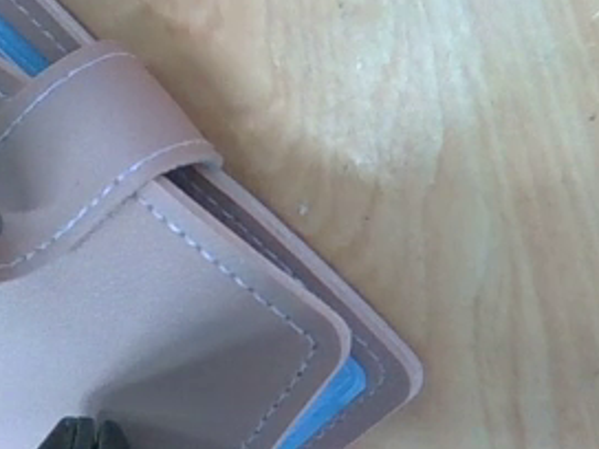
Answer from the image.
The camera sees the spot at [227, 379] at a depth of 0.128 m.
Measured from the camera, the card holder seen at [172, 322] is 0.129 m away.
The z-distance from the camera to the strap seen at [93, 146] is 0.125 m.
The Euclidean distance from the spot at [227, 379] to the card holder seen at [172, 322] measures 0.011 m.
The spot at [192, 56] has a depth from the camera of 0.140 m.
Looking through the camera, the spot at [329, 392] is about 0.137 m away.
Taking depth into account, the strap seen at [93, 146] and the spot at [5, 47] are 0.033 m apart.
